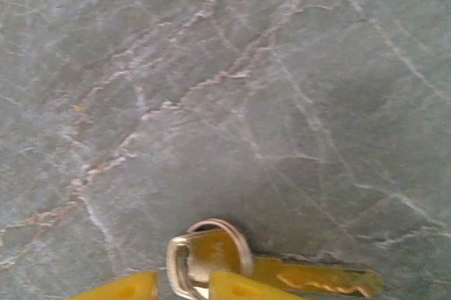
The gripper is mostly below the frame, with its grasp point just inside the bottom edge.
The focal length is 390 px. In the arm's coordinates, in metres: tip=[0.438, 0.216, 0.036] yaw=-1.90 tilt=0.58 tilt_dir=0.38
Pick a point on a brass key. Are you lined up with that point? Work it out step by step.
Brass key: pixel (278, 271)
Where the gripper would land: (203, 272)
Gap right in the image: about 0.019 m
Gap up in the image: about 0.002 m
Image right, in the arm's axes = (cos(yaw), sin(yaw)) = (cos(-1.90), sin(-1.90)) = (-0.323, -0.946)
Image up, in the arm's axes = (-sin(yaw), cos(yaw)) = (0.946, -0.323)
Move = gap right * image right + gap up * image up = 0.019 * (-0.323, -0.946) + 0.002 * (0.946, -0.323) = (-0.004, -0.019) m
Target = tip + move = (0.438, 0.216) + (-0.004, -0.019) = (0.434, 0.197) m
Distance to move = sqrt((-0.004)^2 + (-0.019)^2) = 0.019 m
Lined up (within 0.02 m)? 0.019 < 0.02, so yes
